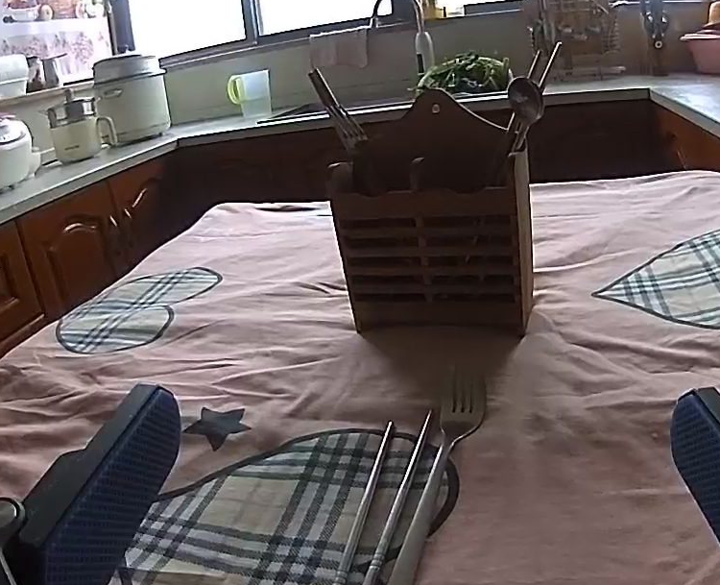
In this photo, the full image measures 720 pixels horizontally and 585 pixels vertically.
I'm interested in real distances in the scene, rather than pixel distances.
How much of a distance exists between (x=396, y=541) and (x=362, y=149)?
32.5cm

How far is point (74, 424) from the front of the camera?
0.41 meters

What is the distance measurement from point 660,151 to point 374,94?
3.584 feet

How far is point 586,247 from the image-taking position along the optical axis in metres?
0.57

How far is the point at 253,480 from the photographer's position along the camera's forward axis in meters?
0.34

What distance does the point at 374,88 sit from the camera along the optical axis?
6.766ft

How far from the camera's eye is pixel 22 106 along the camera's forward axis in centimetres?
175.5

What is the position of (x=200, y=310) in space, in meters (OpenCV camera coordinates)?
(-0.158, 0.020, 0.571)

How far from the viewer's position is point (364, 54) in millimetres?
2044

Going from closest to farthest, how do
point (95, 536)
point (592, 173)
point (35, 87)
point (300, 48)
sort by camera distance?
point (95, 536), point (592, 173), point (35, 87), point (300, 48)

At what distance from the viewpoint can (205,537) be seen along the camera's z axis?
29.5cm

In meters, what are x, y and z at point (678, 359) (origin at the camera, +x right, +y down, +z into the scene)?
(0.213, 0.051, 0.359)

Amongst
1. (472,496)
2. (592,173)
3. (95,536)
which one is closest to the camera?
(95,536)

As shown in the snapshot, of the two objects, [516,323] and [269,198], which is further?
[269,198]

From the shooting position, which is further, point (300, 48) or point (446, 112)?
point (300, 48)

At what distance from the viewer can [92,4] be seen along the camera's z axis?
2246 millimetres

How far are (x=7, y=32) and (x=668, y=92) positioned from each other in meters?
2.23

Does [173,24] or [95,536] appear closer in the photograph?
[95,536]

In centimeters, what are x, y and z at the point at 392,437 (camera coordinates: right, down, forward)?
(1.8, 8.9, 35.4)

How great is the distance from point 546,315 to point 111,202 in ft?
4.47

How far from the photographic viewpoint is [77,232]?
138.7 centimetres

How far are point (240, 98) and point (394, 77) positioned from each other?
1.842 ft

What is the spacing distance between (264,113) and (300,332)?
1712mm
